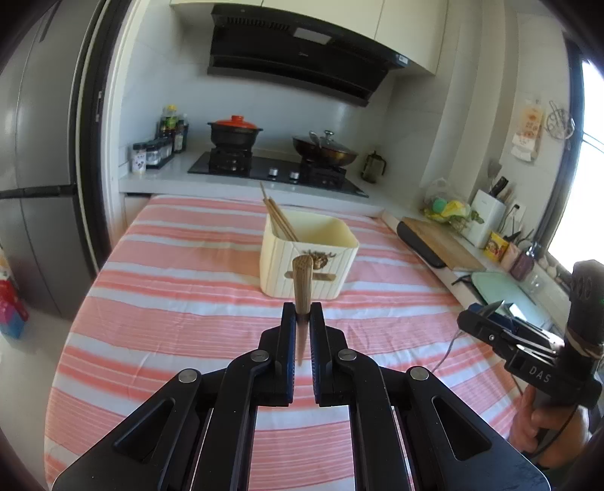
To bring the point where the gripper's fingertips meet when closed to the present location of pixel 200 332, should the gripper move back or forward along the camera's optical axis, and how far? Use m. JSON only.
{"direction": "forward", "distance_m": 0.189}

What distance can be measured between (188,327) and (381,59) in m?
1.241

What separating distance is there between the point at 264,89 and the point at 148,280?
112.9 centimetres

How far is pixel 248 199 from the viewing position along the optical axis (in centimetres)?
75.9

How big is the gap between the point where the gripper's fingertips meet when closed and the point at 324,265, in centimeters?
27.5

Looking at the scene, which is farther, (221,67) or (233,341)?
(221,67)

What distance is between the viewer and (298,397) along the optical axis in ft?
0.889

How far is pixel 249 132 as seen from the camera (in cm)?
87.3

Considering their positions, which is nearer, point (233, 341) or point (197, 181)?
point (233, 341)

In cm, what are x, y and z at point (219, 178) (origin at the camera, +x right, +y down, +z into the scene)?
(-28.3, -25.1, 75.8)

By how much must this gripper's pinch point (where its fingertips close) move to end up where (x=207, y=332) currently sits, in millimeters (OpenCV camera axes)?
(-143, 92, 194)

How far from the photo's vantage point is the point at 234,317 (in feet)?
1.196

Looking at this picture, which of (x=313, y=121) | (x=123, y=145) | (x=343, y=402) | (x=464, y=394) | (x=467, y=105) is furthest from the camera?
(x=313, y=121)

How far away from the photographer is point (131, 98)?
0.520m

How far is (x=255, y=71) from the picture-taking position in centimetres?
88.4

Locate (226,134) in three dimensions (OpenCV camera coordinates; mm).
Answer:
(-302, -475, 840)

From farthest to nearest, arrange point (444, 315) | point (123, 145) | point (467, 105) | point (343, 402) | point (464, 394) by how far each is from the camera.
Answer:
point (467, 105) → point (123, 145) → point (444, 315) → point (464, 394) → point (343, 402)

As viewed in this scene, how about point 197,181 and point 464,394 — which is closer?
point 464,394

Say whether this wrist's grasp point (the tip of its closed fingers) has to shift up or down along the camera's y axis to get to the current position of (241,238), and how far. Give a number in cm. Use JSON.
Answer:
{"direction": "up", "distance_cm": 6.3}

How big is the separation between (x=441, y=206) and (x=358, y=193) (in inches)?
15.44

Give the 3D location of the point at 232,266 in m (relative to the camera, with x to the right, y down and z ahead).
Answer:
(-0.140, 0.033, 0.468)

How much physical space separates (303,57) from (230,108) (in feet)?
1.529

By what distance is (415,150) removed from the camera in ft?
3.304

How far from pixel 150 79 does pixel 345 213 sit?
0.989 m

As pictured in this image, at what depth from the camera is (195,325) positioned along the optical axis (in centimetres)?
32.8

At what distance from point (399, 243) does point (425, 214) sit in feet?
1.181

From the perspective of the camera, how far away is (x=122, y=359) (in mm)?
231
